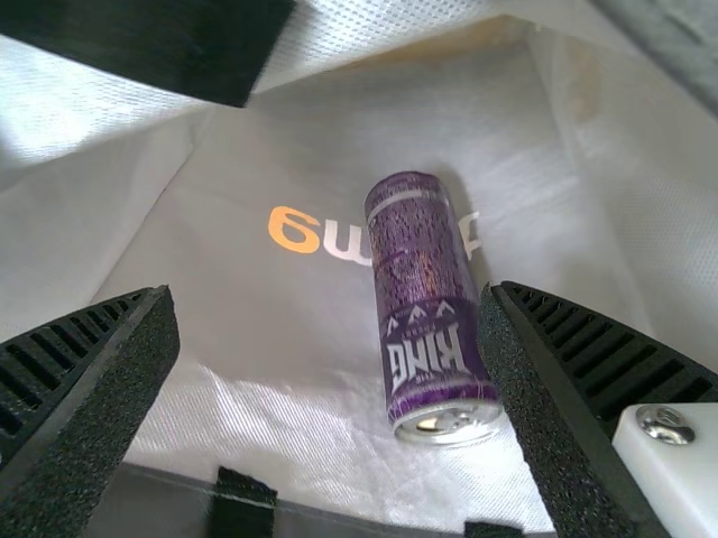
Q: Is the spot at (242, 408) further back in the scene than the spot at (233, 332)?
[A] No
[B] Yes
A: [A] No
Q: How far does the spot at (245, 43) lie from the point of view of this shot?
[A] 4.4 in
[B] 2.9 in
A: [B] 2.9 in
Q: between the spot at (519, 345) and the spot at (530, 160) which is further from camera
[A] the spot at (519, 345)
[B] the spot at (530, 160)
A: [B] the spot at (530, 160)
Q: Note to self: check how much farther the spot at (152, 104) is from the camera than the spot at (171, 76).
[A] 1.7 in
[B] 1.0 in
A: [B] 1.0 in
